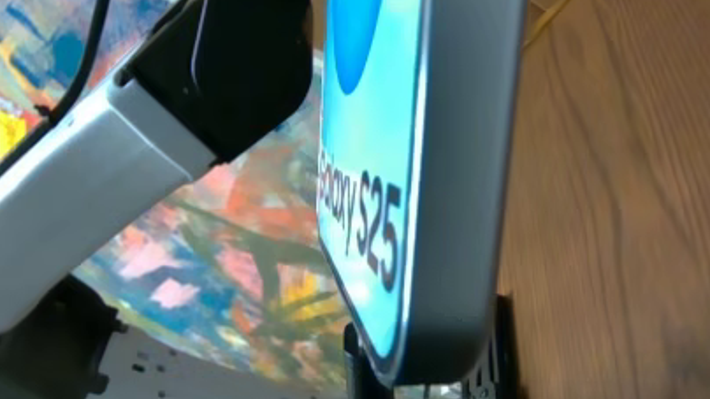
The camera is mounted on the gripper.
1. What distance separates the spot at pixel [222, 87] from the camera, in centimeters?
24.2
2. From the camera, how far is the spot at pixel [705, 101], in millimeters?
461
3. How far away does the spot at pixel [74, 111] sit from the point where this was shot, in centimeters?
26.0
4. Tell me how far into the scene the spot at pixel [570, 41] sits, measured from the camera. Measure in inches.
27.0
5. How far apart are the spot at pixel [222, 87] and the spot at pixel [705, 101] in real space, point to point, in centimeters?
40.3
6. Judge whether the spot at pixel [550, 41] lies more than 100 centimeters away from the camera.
nope
